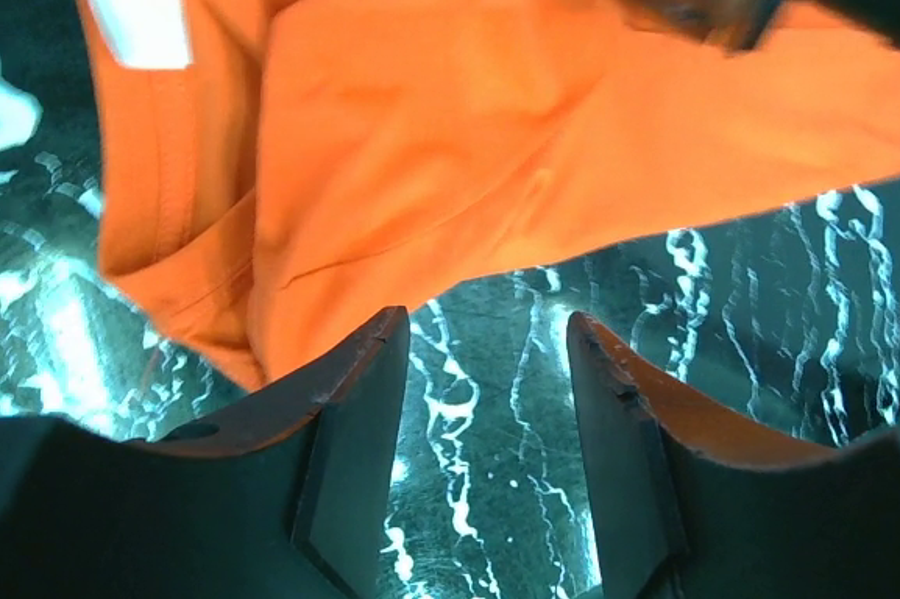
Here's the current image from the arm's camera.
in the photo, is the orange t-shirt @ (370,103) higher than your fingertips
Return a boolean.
True

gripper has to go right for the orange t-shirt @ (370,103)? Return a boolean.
False

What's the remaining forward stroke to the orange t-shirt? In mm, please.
112

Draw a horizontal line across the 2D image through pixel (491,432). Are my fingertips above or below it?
Above

